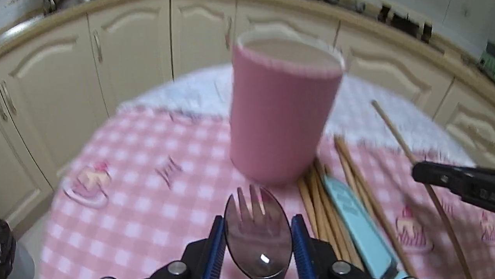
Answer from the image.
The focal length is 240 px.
What's the camera depth reading for the pink cup?
0.136 m

To grasp the pink cup, what opening width is needed?
0.072 m

